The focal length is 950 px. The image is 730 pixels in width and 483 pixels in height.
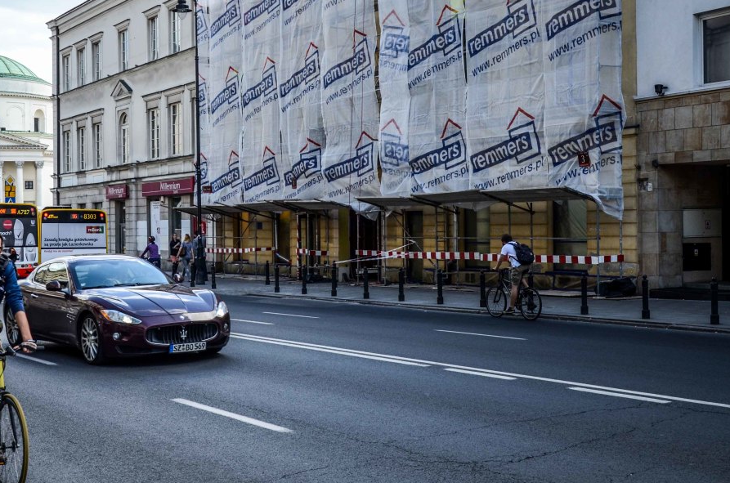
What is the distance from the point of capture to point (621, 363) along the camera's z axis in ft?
40.2

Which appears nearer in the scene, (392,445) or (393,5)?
(392,445)

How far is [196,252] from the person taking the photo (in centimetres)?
3138

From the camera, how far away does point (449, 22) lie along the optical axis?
2560cm

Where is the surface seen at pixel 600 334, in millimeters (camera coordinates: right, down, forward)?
(3860, 1528, 15970)

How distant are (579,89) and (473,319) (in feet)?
21.6

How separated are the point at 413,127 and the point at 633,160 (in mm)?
6512

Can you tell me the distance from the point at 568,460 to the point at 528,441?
65 centimetres

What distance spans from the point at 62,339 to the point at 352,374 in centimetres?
446

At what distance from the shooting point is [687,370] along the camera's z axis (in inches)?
454

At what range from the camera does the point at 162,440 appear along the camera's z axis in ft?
25.7

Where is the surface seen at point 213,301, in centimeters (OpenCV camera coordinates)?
(-204, 81, 1277)

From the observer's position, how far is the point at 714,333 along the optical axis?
641 inches

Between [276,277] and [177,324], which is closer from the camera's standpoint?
[177,324]

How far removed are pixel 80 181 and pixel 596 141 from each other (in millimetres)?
37093

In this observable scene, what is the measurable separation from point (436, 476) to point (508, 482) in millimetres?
498

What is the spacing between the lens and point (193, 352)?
41.3 ft

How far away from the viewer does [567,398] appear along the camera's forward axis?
9629 millimetres

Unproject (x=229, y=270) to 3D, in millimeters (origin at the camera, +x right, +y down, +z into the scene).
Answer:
(-5569, 1209, 38808)

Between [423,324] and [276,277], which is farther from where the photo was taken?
[276,277]

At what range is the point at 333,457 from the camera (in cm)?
721

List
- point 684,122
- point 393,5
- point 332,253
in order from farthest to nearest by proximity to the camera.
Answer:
point 332,253
point 393,5
point 684,122

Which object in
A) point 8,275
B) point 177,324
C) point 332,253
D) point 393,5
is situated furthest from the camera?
point 332,253
